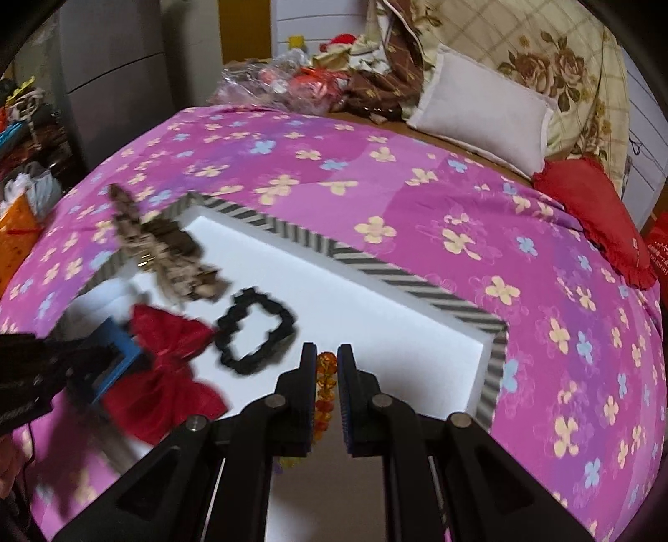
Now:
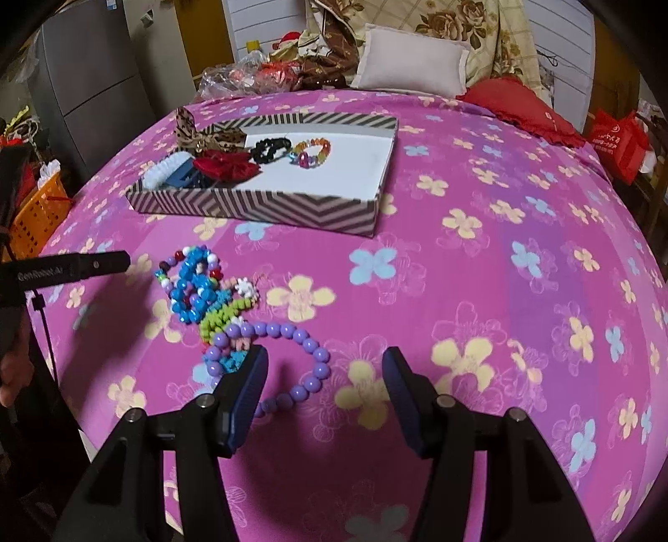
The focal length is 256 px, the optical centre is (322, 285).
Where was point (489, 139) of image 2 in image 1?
[583, 307]
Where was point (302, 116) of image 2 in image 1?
[333, 245]
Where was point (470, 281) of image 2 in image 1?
out of view
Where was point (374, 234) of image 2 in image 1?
out of view
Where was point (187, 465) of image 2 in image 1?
on the gripper
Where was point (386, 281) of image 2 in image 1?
out of view
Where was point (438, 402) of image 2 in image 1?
on the gripper
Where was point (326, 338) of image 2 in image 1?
out of view
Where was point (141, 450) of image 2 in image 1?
on the gripper
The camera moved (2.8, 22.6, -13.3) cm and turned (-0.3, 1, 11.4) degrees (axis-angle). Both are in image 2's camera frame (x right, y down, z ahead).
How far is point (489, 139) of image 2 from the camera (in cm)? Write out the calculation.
In image 1: (583, 307)
Lens distortion: too large to triangulate
Depth ≈ 33.4 cm
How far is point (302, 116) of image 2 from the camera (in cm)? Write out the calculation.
In image 1: (333, 245)
Lens distortion: too large to triangulate
Depth ≈ 33.1 cm
